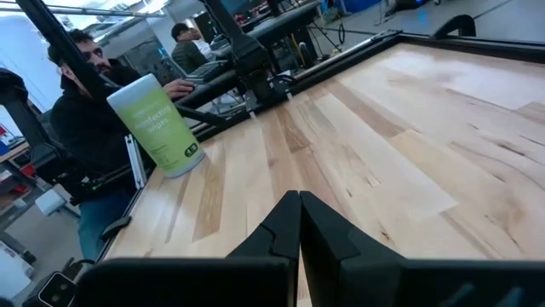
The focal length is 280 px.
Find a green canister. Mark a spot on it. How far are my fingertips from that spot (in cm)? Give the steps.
Where the fingertips would meet: pixel (299, 202), depth ~ 10.9 cm
Green canister: pixel (142, 106), depth ~ 55.1 cm
Forward = object depth - fingertip depth = 55.1 - 10.9 = 44.2 cm
Right of the fingertips ~ -27.0 cm
Down from the fingertips ~ -11.6 cm
Distance = sqrt(forward**2 + right**2 + down**2) = sqrt(44.2**2 + (-27.0)**2 + (-11.6)**2) = 53.1 cm
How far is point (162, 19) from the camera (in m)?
4.631
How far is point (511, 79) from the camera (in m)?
0.371
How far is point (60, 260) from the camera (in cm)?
256.4
